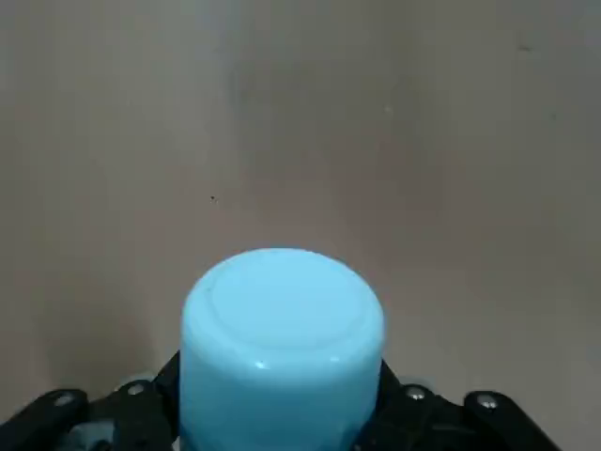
| depth reading for the surface at (435, 313) | 42.3cm |
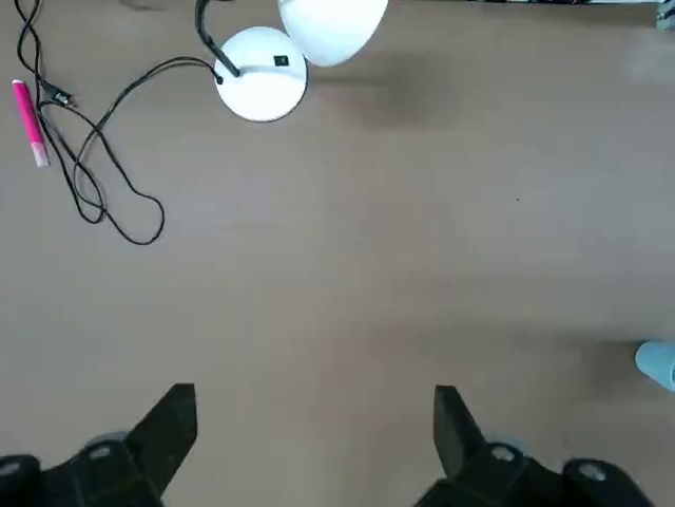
| depth reading for the surface at (362, 440) | 65.8cm |
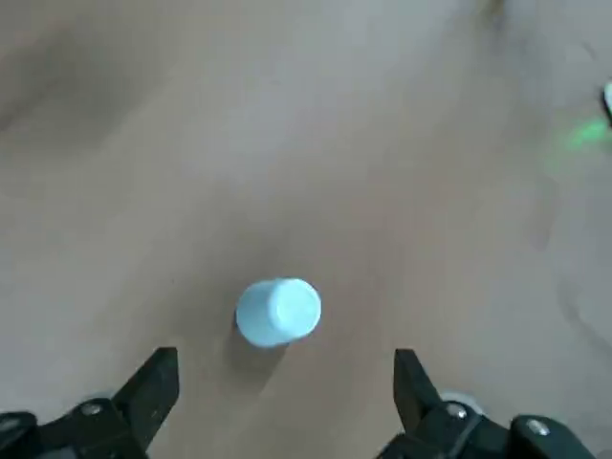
| depth reading for the surface at (178, 192) | 42.0cm |
